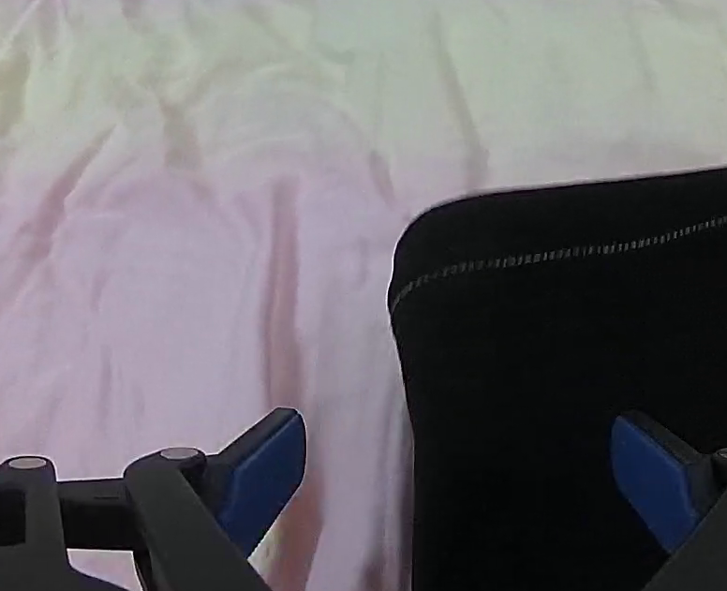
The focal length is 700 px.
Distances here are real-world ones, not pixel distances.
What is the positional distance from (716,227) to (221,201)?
239 millimetres

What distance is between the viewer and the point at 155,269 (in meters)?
0.335

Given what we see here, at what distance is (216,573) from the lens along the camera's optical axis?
73mm

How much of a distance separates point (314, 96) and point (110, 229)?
0.141 metres

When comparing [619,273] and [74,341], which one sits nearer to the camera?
[619,273]

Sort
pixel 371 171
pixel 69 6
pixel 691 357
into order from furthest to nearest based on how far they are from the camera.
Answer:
pixel 69 6, pixel 371 171, pixel 691 357

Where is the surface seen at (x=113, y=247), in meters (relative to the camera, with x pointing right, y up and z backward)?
(-0.128, 0.023, -0.345)

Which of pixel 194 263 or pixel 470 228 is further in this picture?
pixel 194 263

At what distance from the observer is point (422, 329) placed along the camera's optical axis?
8.13 inches

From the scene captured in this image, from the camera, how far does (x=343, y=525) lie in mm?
251

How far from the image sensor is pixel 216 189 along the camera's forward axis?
0.363 meters

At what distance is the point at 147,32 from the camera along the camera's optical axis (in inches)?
18.62

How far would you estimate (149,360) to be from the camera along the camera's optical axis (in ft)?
0.992

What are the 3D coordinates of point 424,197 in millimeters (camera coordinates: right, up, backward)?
(30, 49, -348)

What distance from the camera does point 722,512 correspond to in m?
0.079

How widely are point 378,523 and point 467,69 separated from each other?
0.274 meters

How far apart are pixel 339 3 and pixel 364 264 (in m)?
0.237

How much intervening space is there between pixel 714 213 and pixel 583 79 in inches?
7.78

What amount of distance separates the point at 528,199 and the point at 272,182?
168mm

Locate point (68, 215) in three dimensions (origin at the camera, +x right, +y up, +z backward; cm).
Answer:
(-16.3, 4.1, -36.2)

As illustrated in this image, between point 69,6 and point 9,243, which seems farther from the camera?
point 69,6

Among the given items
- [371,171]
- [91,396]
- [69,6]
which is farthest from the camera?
[69,6]

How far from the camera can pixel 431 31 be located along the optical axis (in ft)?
1.422
